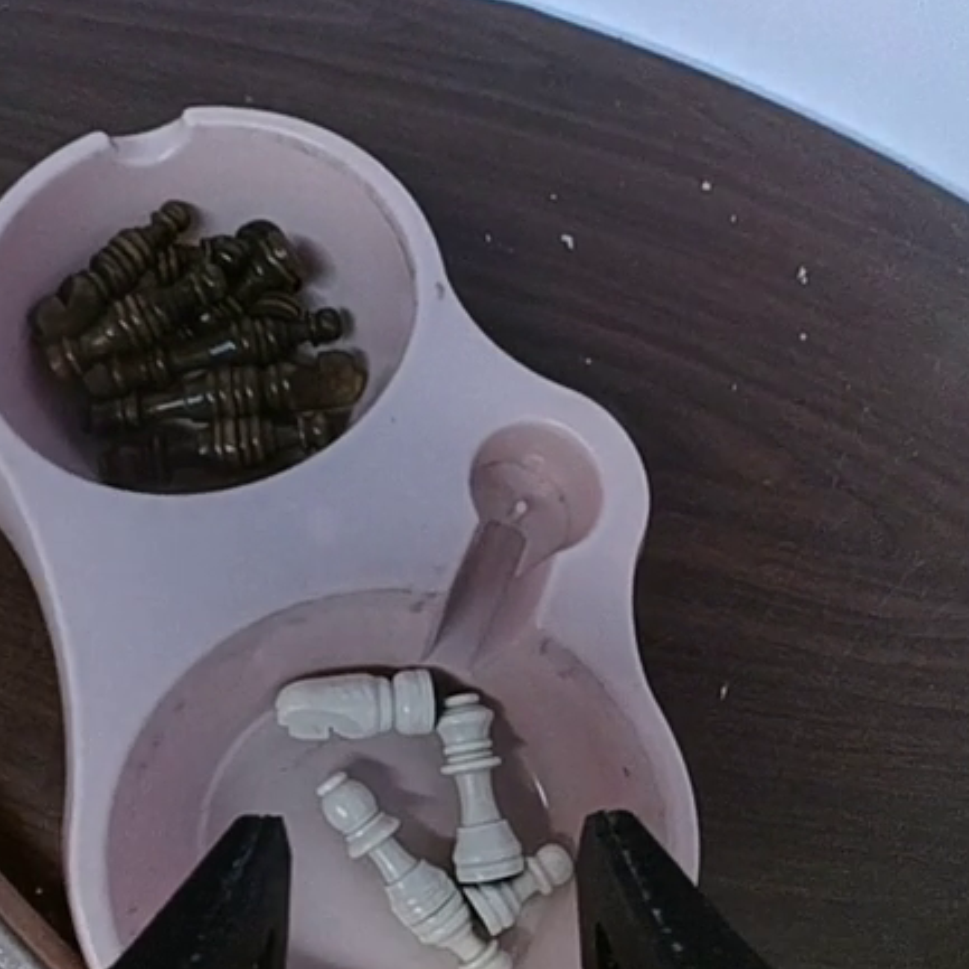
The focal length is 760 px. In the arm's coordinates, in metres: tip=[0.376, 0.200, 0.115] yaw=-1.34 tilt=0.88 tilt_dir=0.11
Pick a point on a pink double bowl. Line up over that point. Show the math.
Pink double bowl: pixel (480, 480)
Going straight down, the gripper lands at: (384, 827)
Gap right in the picture ~ 0.020 m
Gap up in the picture ~ 0.082 m
Picture right, in the arm's axes = (cos(yaw), sin(yaw)) = (cos(-1.34), sin(-1.34)) = (0.229, -0.973)
Picture up, in the arm's axes = (-sin(yaw), cos(yaw)) = (0.973, 0.229)
Move = gap right * picture right + gap up * picture up = 0.020 * (0.229, -0.973) + 0.082 * (0.973, 0.229) = (0.084, -0.001) m
New position = tip + move = (0.376, 0.200) + (0.084, -0.001) = (0.460, 0.199) m
Distance to move = sqrt(0.084**2 + (-0.001)**2) = 0.084 m
Lined up already (within 0.02 m)? 0.084 >= 0.02, so no
